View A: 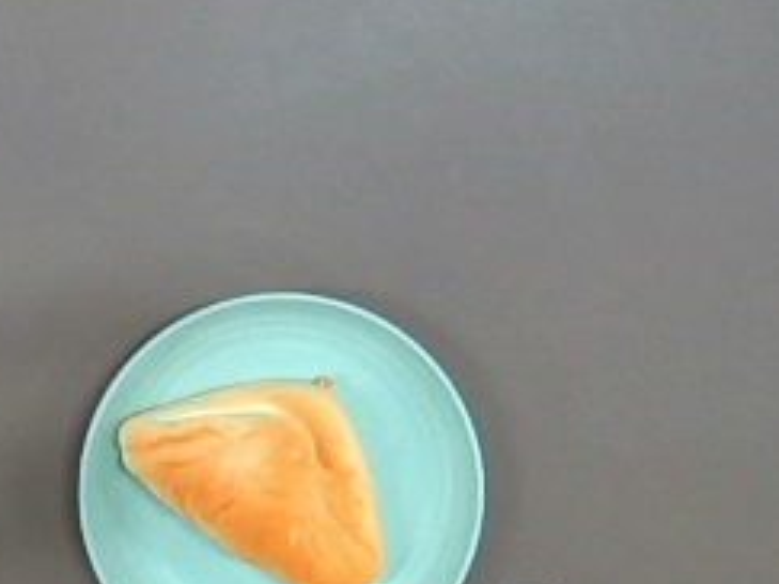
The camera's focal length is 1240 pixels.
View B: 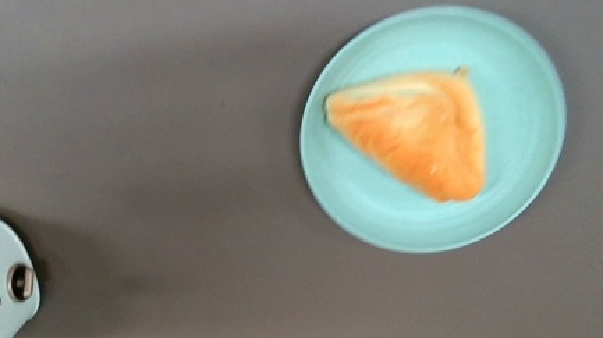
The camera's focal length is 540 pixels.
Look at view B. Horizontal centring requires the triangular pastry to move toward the left.
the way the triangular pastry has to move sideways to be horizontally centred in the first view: right.
